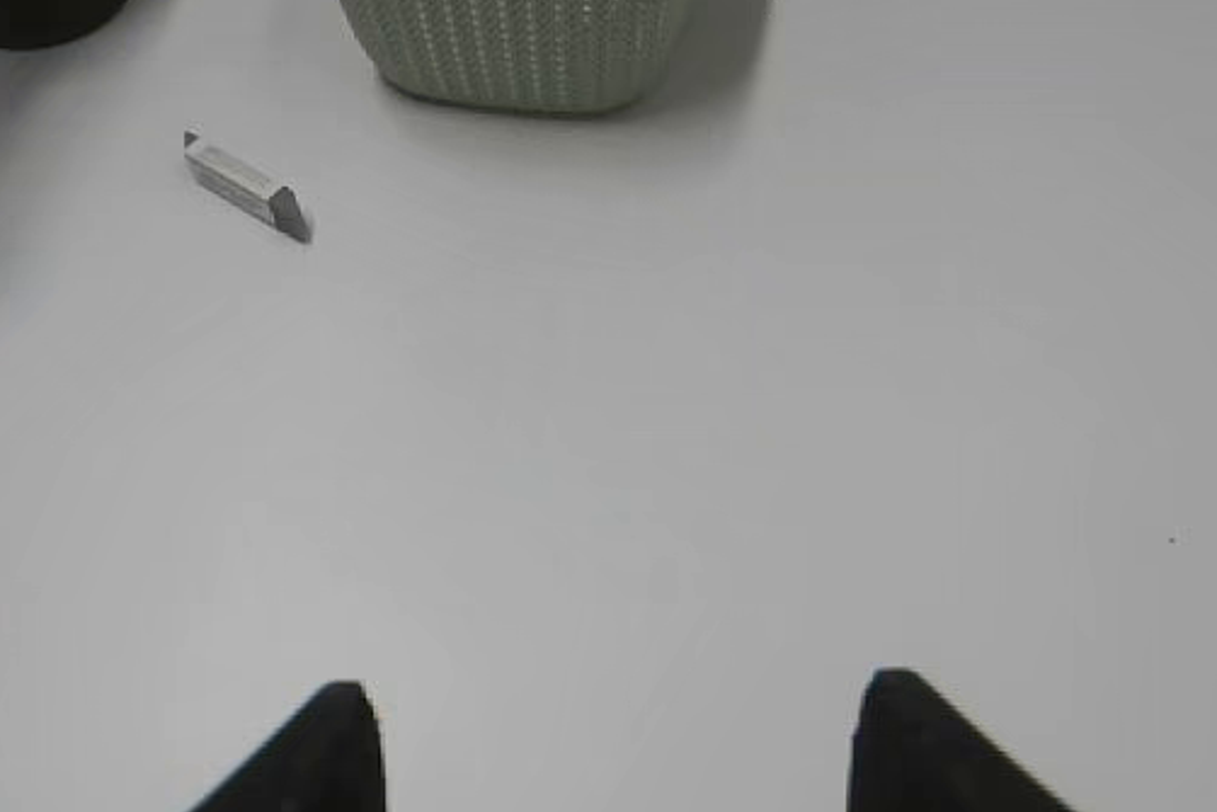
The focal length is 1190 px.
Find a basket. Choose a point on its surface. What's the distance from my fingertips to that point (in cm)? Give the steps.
Where the fingertips would meet: at (624, 772), depth ≈ 12.1 cm
Basket: at (568, 49), depth ≈ 44.5 cm
Forward = object depth - fingertip depth = 44.5 - 12.1 = 32.4 cm
Right of the fingertips ≈ -2.4 cm
Down from the fingertips ≈ -20.2 cm
Total distance = √(forward² + right² + down²) = √(32.4² + (-2.4)² + (-20.2)²) = 38.3 cm
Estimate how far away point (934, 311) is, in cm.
42.9
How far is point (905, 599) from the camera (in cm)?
36.8
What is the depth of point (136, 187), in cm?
45.8
